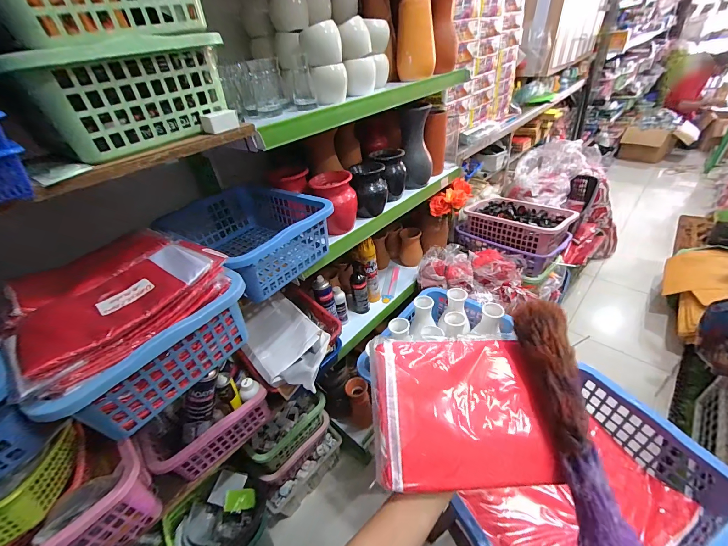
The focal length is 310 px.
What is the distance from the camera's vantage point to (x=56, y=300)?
51.1cm

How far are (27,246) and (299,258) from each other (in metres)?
0.528

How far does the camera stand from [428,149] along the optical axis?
113.6 centimetres

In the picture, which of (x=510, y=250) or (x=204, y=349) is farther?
(x=510, y=250)

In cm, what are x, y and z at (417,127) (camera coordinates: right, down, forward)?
(18.2, -50.1, 106.4)

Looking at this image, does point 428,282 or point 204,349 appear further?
point 428,282

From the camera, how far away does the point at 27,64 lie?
380 mm

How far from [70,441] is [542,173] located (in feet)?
7.183

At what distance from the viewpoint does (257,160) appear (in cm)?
92.2

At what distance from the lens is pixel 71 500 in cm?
53.5

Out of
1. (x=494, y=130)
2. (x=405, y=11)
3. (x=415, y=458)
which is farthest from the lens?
(x=494, y=130)

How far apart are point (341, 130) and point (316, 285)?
19.88 inches

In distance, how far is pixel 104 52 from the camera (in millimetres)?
430

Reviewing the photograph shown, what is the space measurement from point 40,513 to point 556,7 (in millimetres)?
2676

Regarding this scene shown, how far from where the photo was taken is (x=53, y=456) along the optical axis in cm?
56.0

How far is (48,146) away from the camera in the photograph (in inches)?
20.55

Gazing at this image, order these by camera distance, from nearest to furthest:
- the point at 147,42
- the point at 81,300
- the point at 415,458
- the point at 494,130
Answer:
the point at 415,458, the point at 147,42, the point at 81,300, the point at 494,130

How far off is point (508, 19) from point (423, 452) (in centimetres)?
179.2

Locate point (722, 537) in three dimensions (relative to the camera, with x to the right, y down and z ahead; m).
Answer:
(0.512, 0.378, 0.442)

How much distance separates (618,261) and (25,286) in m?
3.012

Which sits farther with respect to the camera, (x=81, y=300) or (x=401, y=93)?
(x=401, y=93)

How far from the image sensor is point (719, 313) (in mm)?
1166

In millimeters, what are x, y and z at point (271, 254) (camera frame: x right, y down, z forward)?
(-201, -39, 673)
